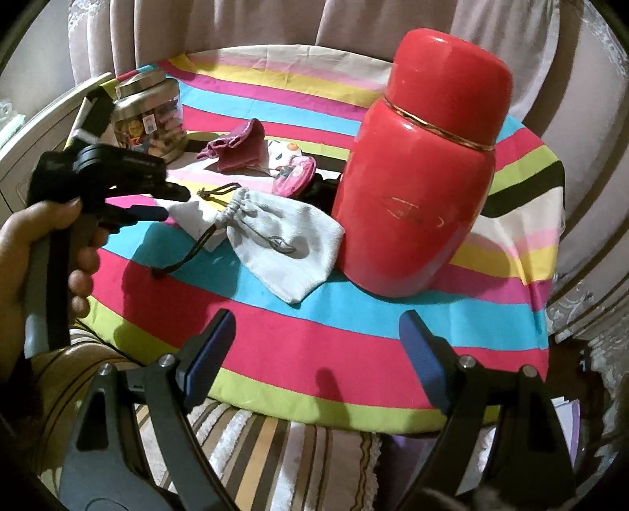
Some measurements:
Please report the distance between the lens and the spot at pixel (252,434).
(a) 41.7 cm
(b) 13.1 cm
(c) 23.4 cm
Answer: b
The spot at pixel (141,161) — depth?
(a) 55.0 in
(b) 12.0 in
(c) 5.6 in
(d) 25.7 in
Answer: c
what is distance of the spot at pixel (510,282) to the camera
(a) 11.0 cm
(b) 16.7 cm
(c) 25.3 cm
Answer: c
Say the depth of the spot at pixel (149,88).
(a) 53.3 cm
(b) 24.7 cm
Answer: b
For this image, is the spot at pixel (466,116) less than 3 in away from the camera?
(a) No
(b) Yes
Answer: a
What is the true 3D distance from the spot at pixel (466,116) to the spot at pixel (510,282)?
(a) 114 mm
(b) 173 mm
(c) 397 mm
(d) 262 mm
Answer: d
